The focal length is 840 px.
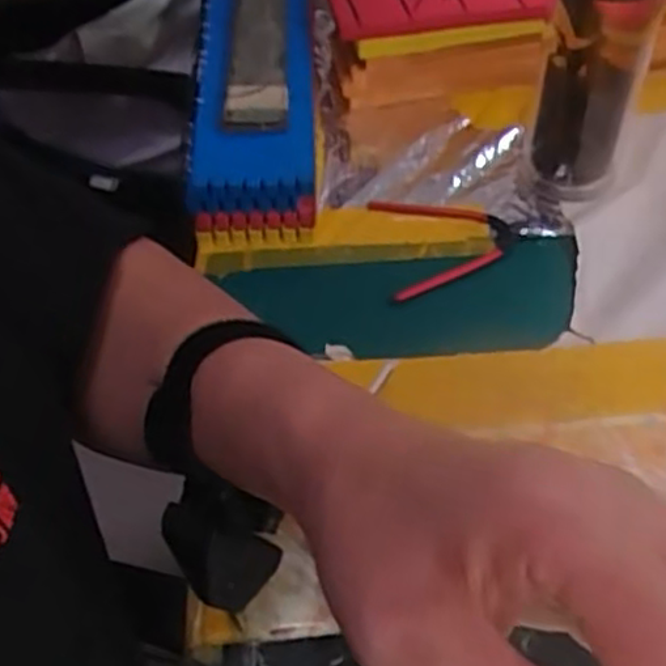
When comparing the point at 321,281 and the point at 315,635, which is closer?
the point at 315,635

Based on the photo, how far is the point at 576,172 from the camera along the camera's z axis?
614mm

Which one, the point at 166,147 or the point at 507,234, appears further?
the point at 166,147

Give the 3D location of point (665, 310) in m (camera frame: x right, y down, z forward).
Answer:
(0.216, -0.015, 0.539)

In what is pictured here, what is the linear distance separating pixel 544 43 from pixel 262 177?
0.966 ft

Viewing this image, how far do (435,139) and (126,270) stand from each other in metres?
0.343

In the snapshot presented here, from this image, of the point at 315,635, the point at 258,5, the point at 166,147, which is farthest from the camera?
the point at 166,147

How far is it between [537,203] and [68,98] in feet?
2.691

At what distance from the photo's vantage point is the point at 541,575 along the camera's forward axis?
188 mm

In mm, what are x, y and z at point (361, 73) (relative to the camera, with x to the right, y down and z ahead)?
(25, -226, 718)

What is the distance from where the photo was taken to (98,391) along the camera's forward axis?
1.355 ft

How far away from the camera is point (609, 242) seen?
576 mm

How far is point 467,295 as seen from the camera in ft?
1.808

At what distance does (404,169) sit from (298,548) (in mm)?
334

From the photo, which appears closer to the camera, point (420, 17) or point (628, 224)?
point (628, 224)

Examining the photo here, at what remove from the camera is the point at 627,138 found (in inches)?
25.10

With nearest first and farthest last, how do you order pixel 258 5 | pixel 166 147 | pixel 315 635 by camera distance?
pixel 315 635, pixel 258 5, pixel 166 147

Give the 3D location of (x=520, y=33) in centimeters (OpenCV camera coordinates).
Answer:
(15.9, -25.4, 69.3)

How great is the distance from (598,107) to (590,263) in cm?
11.2

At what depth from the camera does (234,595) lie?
349 millimetres

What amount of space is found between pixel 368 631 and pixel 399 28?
577mm

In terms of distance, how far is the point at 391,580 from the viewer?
0.703 feet

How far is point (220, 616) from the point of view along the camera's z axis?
42.4 cm
